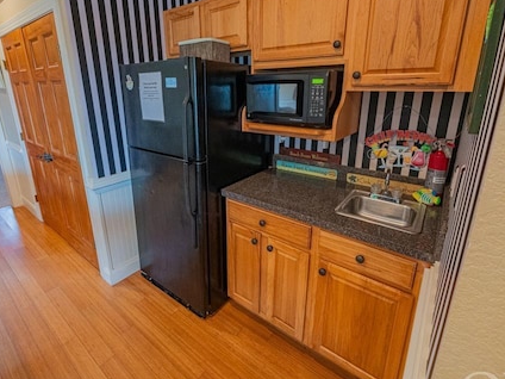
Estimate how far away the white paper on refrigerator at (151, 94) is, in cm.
160.4
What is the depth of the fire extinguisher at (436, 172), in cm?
134.9
